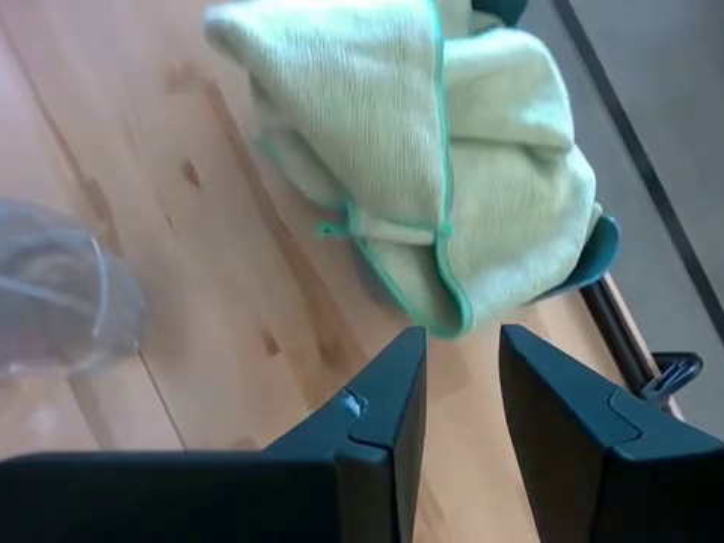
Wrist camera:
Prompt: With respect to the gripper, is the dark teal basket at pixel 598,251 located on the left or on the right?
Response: Right

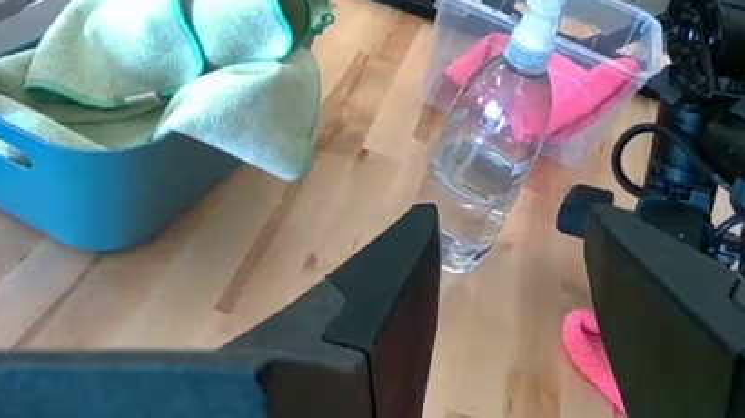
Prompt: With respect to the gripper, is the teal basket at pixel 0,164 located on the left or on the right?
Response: Left

